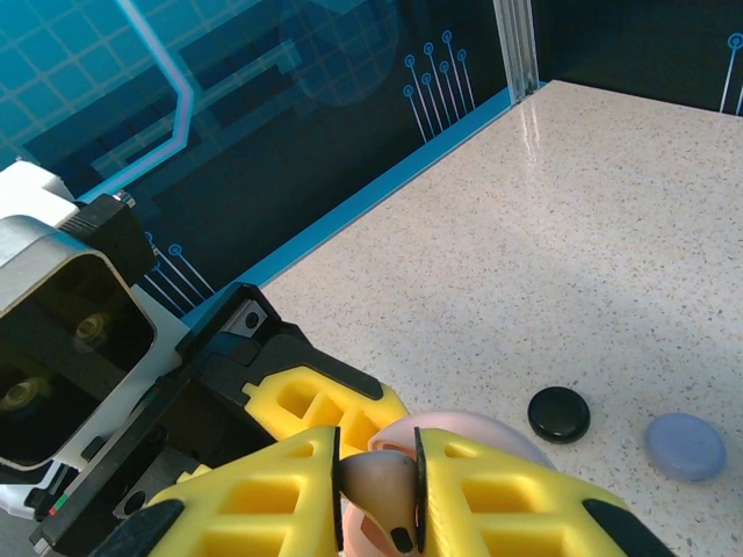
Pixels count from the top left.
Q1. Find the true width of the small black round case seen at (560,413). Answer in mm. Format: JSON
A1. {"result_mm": 48}

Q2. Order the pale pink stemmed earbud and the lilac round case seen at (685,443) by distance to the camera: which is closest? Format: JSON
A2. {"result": "pale pink stemmed earbud"}

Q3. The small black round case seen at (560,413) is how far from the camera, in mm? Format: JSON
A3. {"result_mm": 372}

